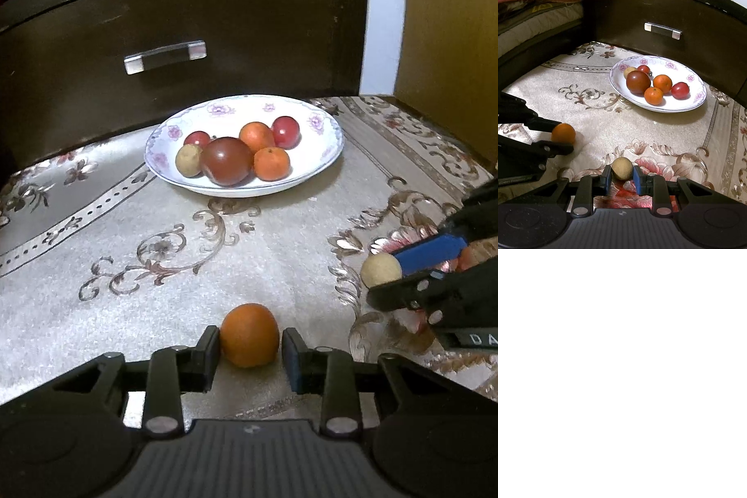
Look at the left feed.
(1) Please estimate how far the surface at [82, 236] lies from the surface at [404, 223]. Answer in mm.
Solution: 268 mm
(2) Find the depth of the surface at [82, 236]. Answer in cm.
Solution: 24 cm
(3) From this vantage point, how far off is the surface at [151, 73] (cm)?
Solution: 31 cm
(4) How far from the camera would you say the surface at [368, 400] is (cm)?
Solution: 15 cm
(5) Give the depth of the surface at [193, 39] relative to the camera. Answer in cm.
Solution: 29 cm
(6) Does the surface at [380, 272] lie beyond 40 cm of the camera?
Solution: no
